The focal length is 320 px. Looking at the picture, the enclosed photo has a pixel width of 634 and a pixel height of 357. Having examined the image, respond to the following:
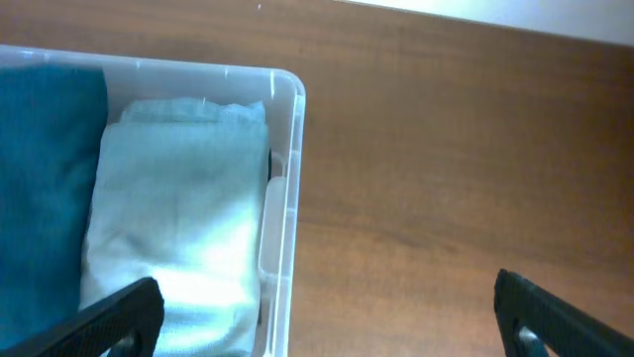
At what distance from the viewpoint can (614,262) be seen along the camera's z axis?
399 millimetres

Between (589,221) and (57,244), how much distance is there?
58.7cm

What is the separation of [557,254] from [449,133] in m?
0.204

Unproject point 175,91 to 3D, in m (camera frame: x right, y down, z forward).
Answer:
(-0.136, -0.084, 0.316)

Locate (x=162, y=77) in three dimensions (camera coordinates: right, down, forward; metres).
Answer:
(-0.145, -0.096, 0.307)

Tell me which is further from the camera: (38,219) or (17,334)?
(38,219)

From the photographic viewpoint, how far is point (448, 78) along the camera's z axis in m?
0.512

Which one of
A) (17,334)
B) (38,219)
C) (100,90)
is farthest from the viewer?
(100,90)

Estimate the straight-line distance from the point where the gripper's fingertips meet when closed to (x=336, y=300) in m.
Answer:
0.276

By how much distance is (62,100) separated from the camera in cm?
27.1

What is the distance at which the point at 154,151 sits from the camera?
27.2 centimetres

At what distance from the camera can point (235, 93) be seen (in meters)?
0.323

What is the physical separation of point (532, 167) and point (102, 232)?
0.519 m

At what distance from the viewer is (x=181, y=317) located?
248mm

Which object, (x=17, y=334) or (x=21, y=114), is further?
(x=21, y=114)

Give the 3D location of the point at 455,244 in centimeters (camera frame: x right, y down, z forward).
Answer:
(17.2, 8.2, 39.1)

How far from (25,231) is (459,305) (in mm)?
410

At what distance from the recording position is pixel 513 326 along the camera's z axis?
0.080 metres

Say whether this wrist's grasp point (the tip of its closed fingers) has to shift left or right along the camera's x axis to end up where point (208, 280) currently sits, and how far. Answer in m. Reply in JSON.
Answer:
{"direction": "left", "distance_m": 0.085}

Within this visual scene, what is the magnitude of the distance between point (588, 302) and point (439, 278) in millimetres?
180

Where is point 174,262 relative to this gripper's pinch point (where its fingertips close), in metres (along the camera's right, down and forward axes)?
(-0.111, 0.033, 0.161)

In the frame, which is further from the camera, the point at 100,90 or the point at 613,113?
the point at 613,113

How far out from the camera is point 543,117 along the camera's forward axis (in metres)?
0.495

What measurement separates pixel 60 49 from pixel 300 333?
52.2cm

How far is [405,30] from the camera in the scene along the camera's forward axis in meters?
0.555

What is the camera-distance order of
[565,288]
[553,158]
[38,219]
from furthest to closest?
[553,158]
[565,288]
[38,219]

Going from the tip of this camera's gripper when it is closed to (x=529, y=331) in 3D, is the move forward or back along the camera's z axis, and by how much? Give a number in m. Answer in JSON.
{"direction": "back", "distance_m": 0.024}
